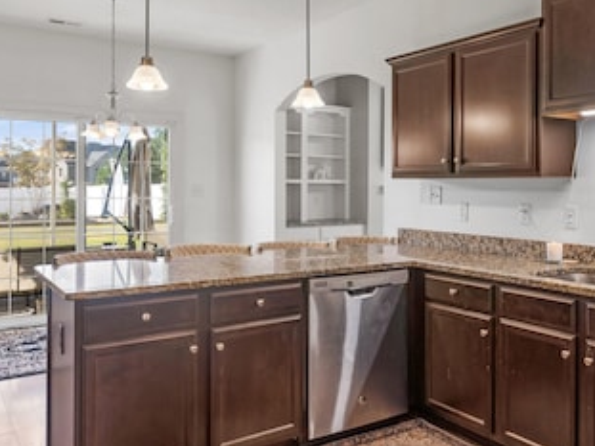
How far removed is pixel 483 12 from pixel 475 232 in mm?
1456

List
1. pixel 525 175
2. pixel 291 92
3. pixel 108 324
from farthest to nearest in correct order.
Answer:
pixel 291 92 → pixel 525 175 → pixel 108 324

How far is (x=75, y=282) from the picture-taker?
2.83m

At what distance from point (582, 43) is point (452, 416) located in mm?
2041

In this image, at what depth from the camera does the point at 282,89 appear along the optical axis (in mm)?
6327

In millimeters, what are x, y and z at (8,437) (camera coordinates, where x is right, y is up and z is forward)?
(-1519, -1143, 3650)

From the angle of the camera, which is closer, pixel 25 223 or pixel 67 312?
pixel 67 312

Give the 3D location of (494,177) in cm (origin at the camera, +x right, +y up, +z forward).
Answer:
(113, 26, 338)

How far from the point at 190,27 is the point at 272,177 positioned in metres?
1.67

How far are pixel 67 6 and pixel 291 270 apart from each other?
11.9ft

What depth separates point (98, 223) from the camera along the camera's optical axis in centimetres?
674

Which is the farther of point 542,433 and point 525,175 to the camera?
point 525,175

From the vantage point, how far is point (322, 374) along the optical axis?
323cm

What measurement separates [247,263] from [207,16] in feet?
10.1

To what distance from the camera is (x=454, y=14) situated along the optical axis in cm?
410

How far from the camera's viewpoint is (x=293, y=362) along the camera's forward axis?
3.15 metres

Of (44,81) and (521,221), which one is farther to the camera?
(44,81)

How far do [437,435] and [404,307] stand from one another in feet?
2.31

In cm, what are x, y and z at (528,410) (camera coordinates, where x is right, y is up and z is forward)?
(108, -88, 279)

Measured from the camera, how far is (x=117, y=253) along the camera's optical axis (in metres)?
4.14

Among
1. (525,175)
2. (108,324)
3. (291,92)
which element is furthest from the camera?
(291,92)

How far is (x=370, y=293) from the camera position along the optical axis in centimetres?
333

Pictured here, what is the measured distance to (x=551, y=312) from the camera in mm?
2646
